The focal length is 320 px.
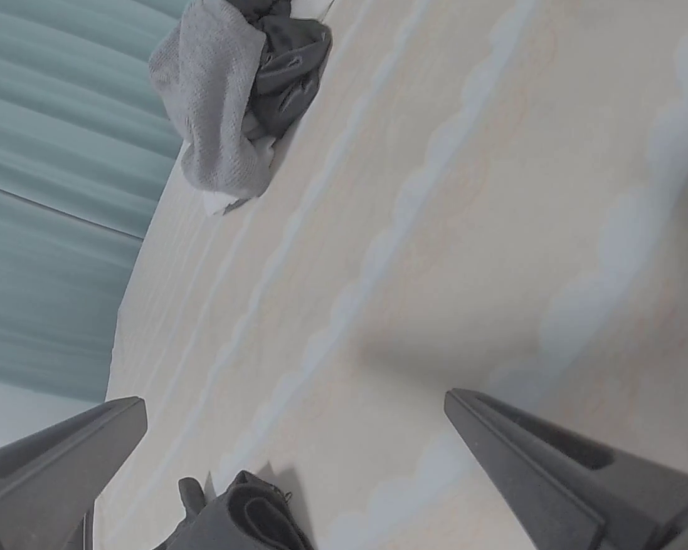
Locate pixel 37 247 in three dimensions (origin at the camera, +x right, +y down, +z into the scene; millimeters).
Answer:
(-1532, -100, 1194)

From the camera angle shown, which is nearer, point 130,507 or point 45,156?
point 130,507

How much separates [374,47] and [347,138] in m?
0.070

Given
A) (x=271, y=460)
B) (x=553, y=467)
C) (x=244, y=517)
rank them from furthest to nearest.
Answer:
(x=271, y=460)
(x=244, y=517)
(x=553, y=467)

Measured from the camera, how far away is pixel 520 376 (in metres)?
0.088

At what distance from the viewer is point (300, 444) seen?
0.149 m

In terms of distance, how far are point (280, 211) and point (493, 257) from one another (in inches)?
6.34

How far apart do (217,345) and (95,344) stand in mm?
2074

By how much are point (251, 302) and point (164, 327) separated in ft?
0.957

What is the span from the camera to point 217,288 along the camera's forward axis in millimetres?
288

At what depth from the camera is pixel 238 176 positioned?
0.232 meters

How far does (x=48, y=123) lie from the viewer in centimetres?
93.2

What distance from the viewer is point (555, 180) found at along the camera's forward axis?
90 mm

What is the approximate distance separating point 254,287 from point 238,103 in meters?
0.137

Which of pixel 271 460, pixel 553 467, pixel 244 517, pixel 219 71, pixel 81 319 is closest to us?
pixel 553 467

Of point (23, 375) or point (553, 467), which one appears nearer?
point (553, 467)

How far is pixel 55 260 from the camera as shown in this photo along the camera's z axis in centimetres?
127.9

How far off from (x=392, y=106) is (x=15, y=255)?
1.968 metres

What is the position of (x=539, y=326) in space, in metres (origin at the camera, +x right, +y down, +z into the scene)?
(0.055, 0.015, 0.087)

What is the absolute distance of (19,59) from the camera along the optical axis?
718mm

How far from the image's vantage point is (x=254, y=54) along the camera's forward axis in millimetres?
212

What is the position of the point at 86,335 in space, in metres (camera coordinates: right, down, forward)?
(-1.560, 0.417, 1.615)

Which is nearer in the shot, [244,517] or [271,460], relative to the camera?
[244,517]
